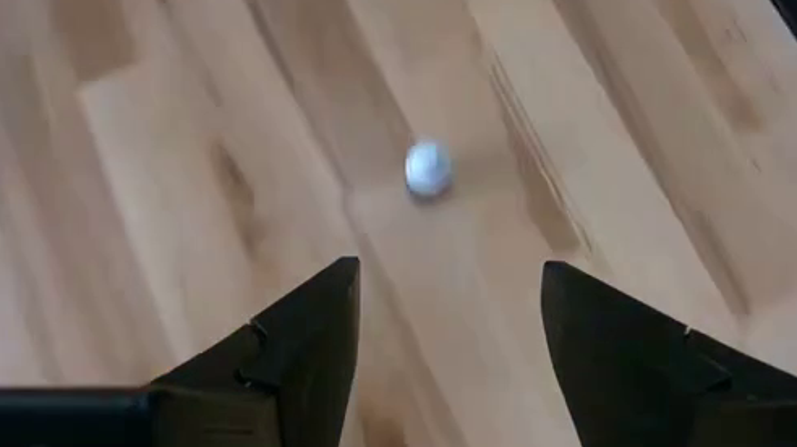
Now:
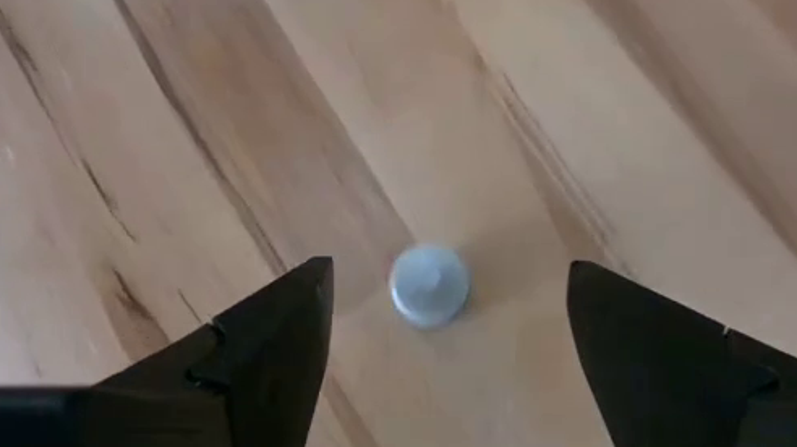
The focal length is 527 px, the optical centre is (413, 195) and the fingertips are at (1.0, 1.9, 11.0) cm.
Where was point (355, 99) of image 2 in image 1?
[390, 51]
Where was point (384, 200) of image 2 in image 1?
[402, 118]
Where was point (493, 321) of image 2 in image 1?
[467, 209]
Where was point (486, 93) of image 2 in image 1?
[479, 63]
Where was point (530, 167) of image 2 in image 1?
[503, 114]
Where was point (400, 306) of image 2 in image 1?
[410, 178]
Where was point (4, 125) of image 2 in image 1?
[147, 40]
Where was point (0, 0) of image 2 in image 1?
out of view
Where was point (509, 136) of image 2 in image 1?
[492, 94]
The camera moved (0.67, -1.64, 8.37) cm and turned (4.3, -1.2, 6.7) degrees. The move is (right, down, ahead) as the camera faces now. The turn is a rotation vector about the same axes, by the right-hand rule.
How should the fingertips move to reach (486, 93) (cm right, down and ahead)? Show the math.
Match in image 1: (479, 63)
Lens distortion: small
Without the rotation = (479, 63) rotated by (-4.3, 1.2, -6.7) degrees = (476, 97)
Shift in x = 476 − 486 = -10 px
Pixels from centre = 476 − 413 = 63 px
Depth = (focal length × move right − pixels from centre × move ahead) / shift = (527 × 0.67 − 63 × 8.37) / (-10) = (353.09 − 527.31) / (-10) = -174.22 / (-10) = 17.4 cm
Right of the camera = (x − centre x) × depth / focal length = (486 − 413) × 17.4 / 527 = 2.4 cm
Down from the camera = (y − centre y) × depth / focal length = (93 − 195) × 17.4 / 527 = -3.4 cm
From the fingertips = (right, down, depth) − fingertips = (2.4, -3.4, 17.4) − (1.0, 1.9, 11.0) = (1.4, -5.3, 6.4) cm
Is that point where the fingertips would close? no
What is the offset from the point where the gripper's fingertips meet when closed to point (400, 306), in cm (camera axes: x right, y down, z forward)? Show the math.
Match in image 1: (410, 178)
Lens distortion: small
Without the rotation = (410, 178) rotated by (-4.3, 1.2, -6.7) degrees = (421, 217)
Shift in y = 217 − 306 = -89 px
Pixels from centre = 217 − 195 = 22 px
Depth = (focal length × move down − pixels from centre × move ahead) / shift = (527 × (-1.64) − 22 × 8.37) / (-89) = (-864.28 − 184.14) / (-89) = -1048.42 / (-89) = 11.8 cm
Right of the camera = (x − centre x) × depth / focal length = (400 − 413) × 11.8 / 527 = -0.3 cm
Down from the camera = (y − centre y) × depth / focal length = (306 − 195) × 11.8 / 527 = 2.5 cm
From the fingertips = (right, down, depth) − fingertips = (-0.3, 2.5, 11.8) − (1.0, 1.9, 11.0) = (-1.3, 0.6, 0.8) cm
Is that point where the fingertips would close? maybe
